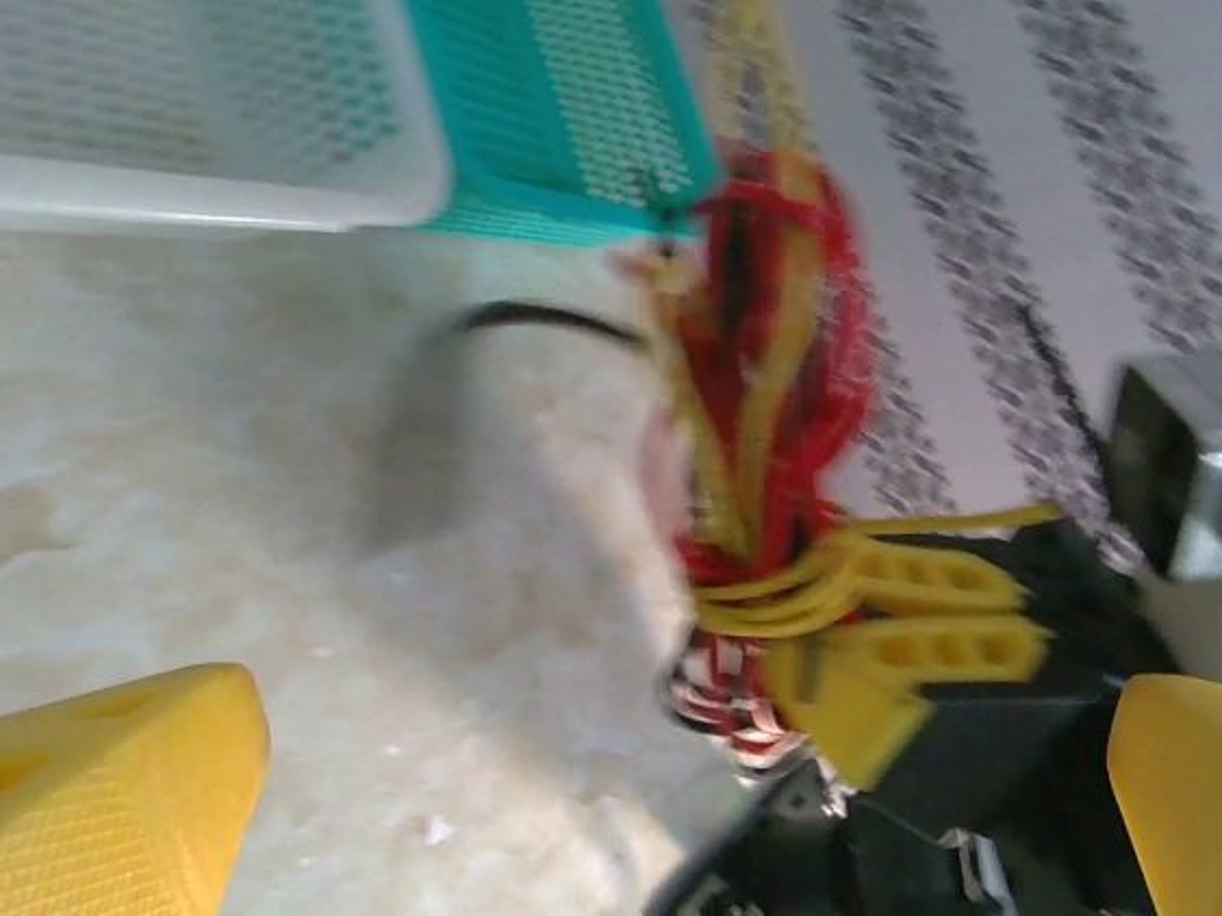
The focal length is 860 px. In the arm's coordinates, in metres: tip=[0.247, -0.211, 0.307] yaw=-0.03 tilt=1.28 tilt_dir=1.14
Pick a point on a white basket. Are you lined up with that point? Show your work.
White basket: at (209, 59)
Spot straight below the gripper: left of the picture
Error right in the picture ~ -0.034 m (as if seen from straight overhead; perspective puts the point's pixel right of the landing spot)
Error up in the picture ~ 0.343 m
Picture right, in the arm's axes = (cos(yaw), sin(yaw)) = (cos(-0.03), sin(-0.03)) = (1.000, -0.030)
Picture up, in the arm's axes = (-sin(yaw), cos(yaw)) = (0.030, 1.000)
Move = error right * picture right + error up * picture up = -0.034 * (1.000, -0.030) + 0.343 * (0.030, 1.000) = (-0.024, 0.344) m
Target = tip + move = (0.247, -0.211) + (-0.024, 0.344) = (0.223, 0.133) m
Distance to move = sqrt((-0.024)**2 + 0.344**2) = 0.345 m
Lined up (within 0.02 m)? 0.345 >= 0.02, so no
